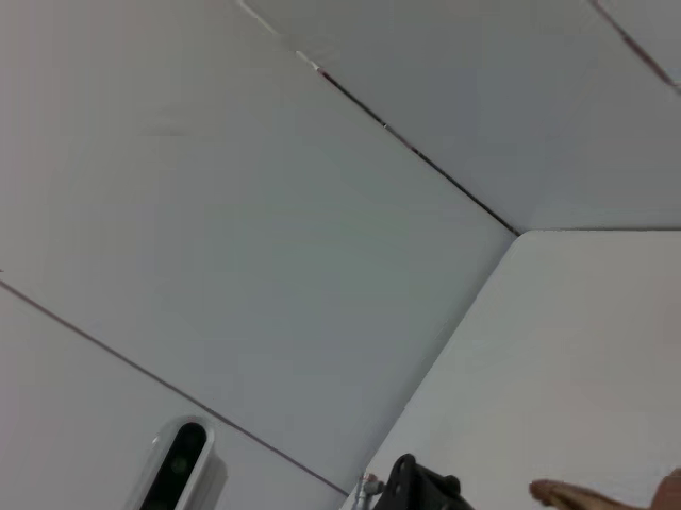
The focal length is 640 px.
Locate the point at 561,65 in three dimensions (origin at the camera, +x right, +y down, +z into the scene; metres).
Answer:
(0.160, -0.144, 0.488)

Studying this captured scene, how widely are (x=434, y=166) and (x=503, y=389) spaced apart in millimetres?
295

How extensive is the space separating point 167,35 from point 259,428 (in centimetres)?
46.3

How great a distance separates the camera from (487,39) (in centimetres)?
51.8

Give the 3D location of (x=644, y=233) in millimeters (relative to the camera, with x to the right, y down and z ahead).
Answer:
(287, -23, 629)

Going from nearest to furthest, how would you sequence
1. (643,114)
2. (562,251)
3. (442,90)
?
(643,114)
(442,90)
(562,251)

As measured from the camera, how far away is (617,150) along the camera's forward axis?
539 mm

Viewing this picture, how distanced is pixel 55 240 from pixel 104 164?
97 mm

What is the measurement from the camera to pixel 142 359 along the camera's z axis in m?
0.731

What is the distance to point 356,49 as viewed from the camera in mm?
675

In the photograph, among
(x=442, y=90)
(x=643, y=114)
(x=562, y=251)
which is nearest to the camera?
(x=643, y=114)

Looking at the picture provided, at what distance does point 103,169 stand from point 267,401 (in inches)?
12.80

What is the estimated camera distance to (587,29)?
0.438m

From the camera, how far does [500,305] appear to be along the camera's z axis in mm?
770

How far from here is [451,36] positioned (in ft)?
1.792

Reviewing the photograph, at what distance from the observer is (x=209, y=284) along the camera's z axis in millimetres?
747

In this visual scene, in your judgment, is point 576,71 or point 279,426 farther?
point 279,426

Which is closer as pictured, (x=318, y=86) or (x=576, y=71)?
(x=576, y=71)

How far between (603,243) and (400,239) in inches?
9.48

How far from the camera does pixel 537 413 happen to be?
0.599 meters

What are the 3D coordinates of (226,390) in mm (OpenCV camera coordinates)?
(-143, 158, 760)

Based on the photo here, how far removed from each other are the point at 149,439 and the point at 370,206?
375 mm
